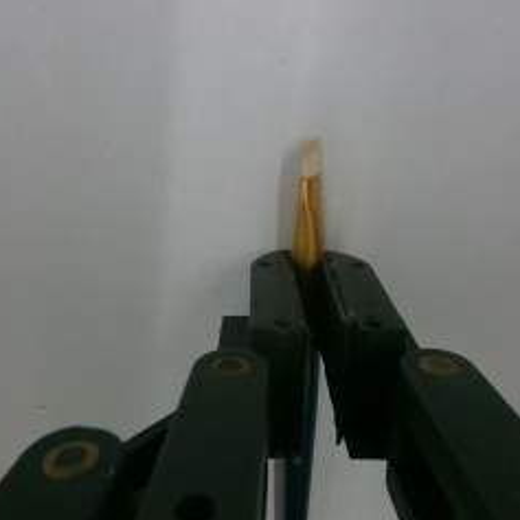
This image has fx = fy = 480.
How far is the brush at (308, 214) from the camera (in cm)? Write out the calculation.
Real span ≈ 2.5 cm
Endpoints: (308, 145), (308, 270)
Apparent span = 270 − 145 = 125 px
Distance = focal length × real span ÷ apparent span = 480 × 2.5 ÷ 125 = 9.6 cm
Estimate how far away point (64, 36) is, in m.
0.087
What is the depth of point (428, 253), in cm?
10.3
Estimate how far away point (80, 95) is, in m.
0.091
